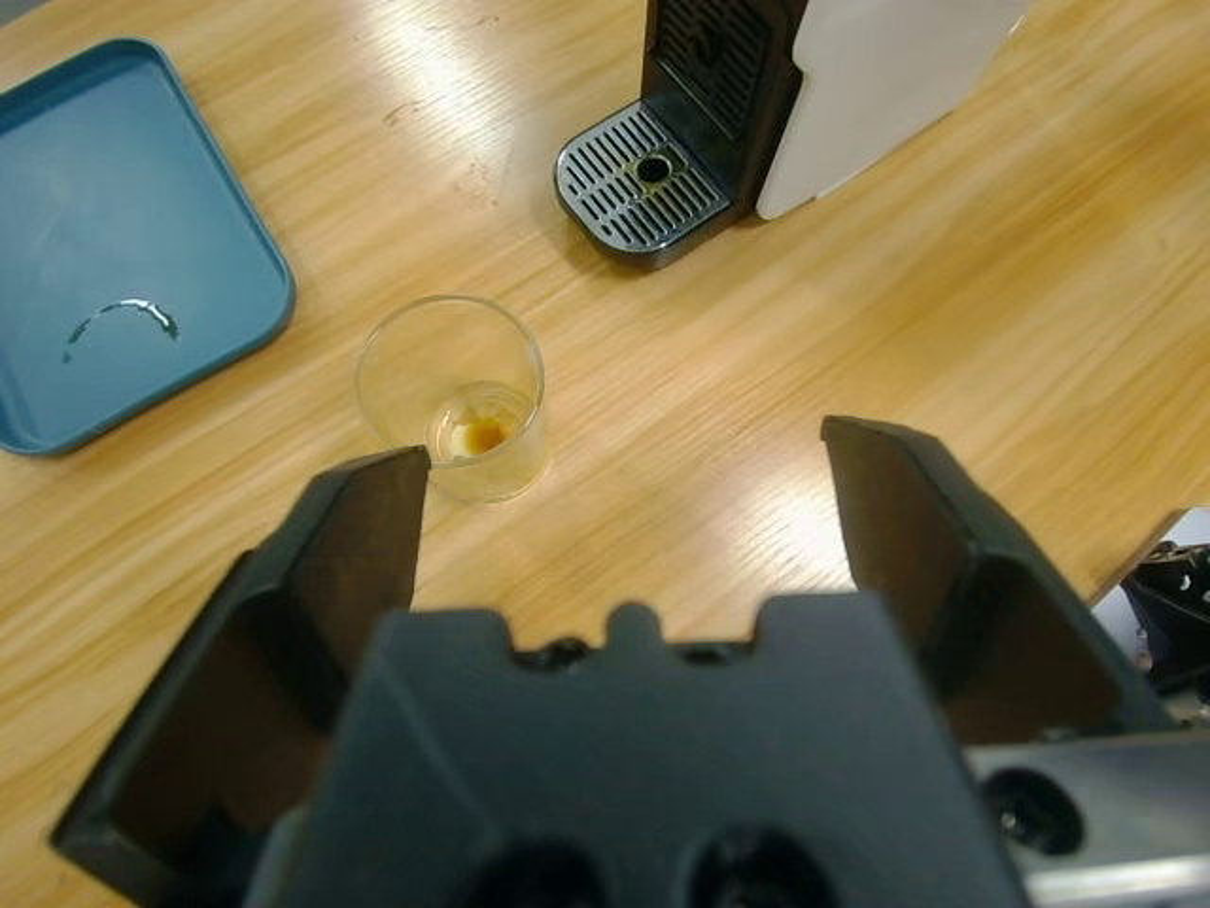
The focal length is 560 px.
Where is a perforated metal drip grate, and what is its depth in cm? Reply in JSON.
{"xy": [628, 178], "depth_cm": 30.8}
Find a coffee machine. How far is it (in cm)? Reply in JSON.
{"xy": [770, 99], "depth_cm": 24.4}
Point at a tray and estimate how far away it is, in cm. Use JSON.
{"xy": [144, 275], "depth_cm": 30.3}
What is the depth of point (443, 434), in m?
0.294
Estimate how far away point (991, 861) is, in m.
0.039
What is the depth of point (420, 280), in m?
0.314
